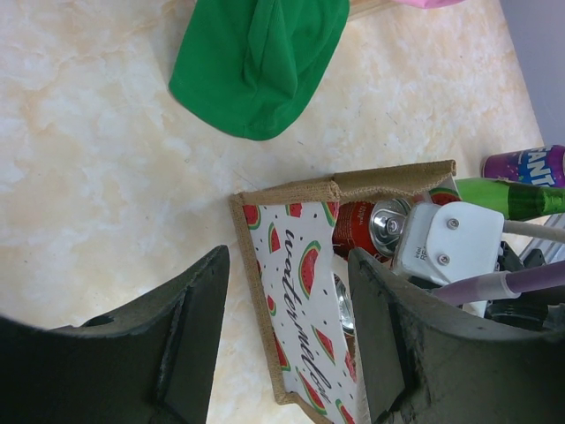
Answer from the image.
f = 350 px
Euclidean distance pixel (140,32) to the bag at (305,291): 0.27 meters
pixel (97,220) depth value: 0.28 meters
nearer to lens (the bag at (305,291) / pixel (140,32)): the bag at (305,291)
